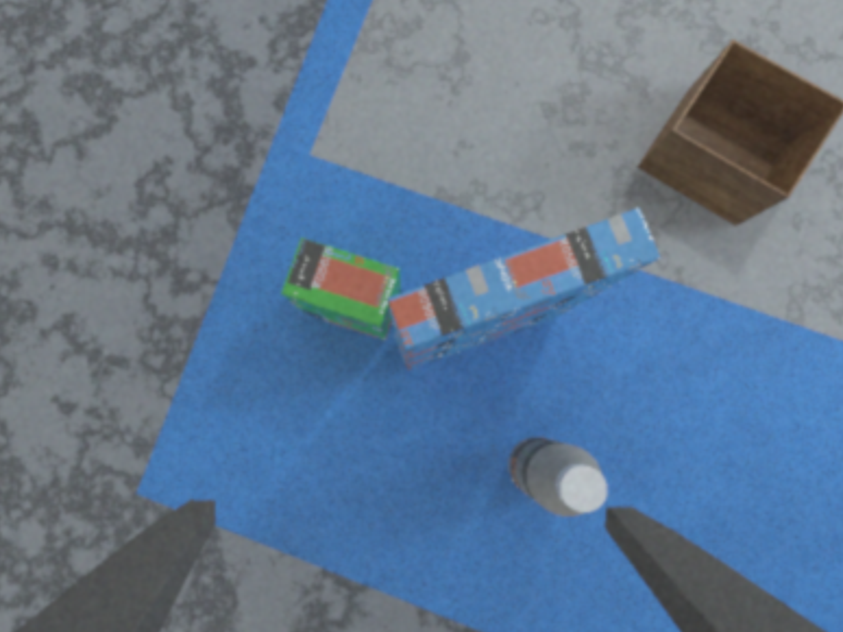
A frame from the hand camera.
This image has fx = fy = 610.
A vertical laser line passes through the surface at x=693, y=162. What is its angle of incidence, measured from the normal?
90 degrees
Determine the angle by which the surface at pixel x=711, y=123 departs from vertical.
90 degrees
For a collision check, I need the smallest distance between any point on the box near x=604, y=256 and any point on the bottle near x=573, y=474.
4 inches
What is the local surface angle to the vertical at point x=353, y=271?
90 degrees
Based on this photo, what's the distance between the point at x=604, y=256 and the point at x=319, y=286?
8 inches
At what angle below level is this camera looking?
82 degrees
